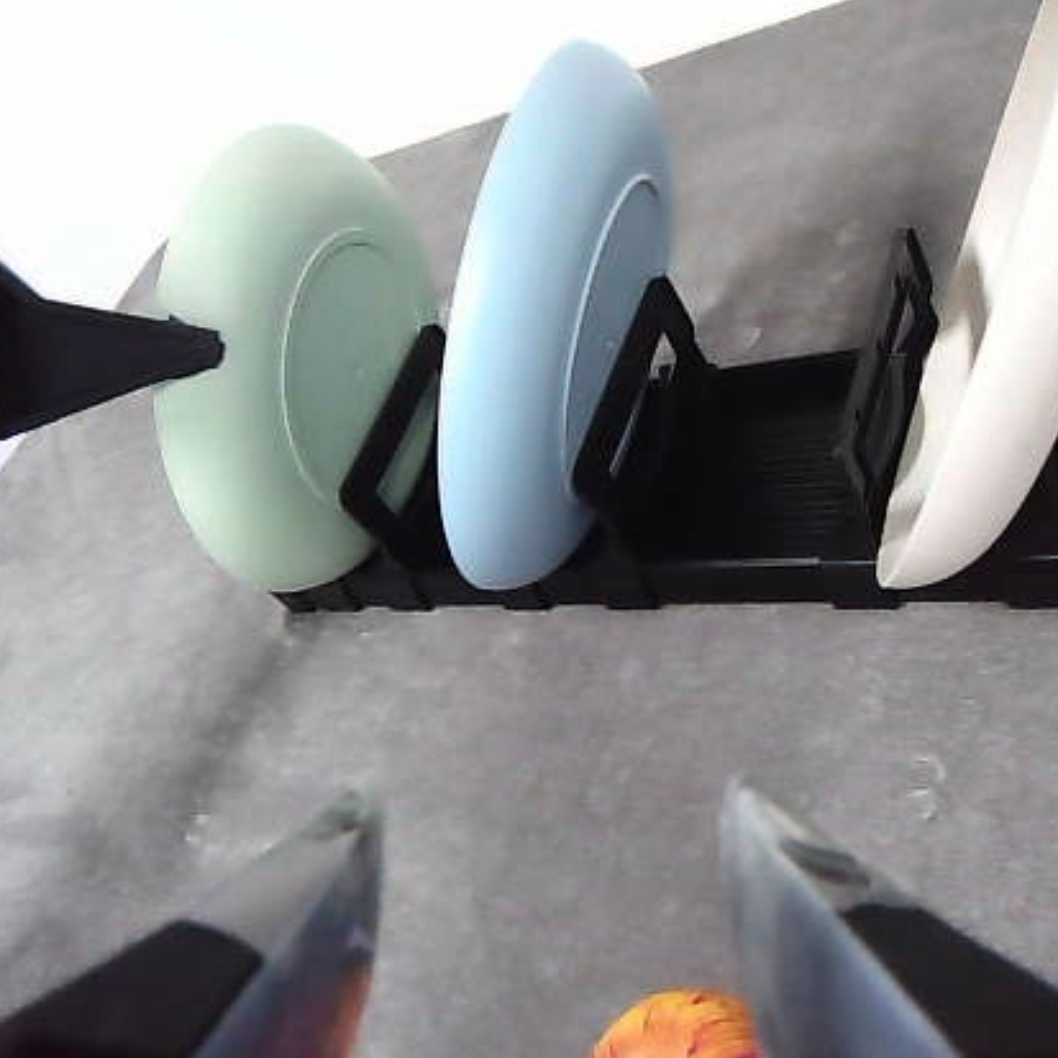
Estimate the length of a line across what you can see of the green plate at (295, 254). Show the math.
Physical size ≈ 18.2 cm
Edges: (223, 566), (338, 143)
Apparent size = √((338 − 223)² + (566 − 143)²) = 438 px
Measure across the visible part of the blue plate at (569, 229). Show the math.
Physical size ≈ 18.0 cm
Edges: (469, 578), (623, 63)
Apparent size = √((623 − 469)² + (578 − 63)²) = 538 px
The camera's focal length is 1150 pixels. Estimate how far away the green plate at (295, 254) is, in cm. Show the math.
Distance = focal length × physical size ÷ apparent size = 1150 × 18.2 ÷ 438 = 47.8 cm
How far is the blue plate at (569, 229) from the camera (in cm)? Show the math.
Distance = focal length × physical size ÷ apparent size = 1150 × 18.0 ÷ 538 = 38.5 cm
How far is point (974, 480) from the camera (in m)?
0.28
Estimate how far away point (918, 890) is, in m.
0.34
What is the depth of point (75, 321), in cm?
39.1
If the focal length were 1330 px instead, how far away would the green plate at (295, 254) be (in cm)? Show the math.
Distance = focal length × physical size ÷ apparent size = 1330 × 18.2 ÷ 438 = 55.3 cm
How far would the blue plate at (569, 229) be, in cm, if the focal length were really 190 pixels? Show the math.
Distance = focal length × physical size ÷ apparent size = 190 × 18.0 ÷ 538 = 6.4 cm
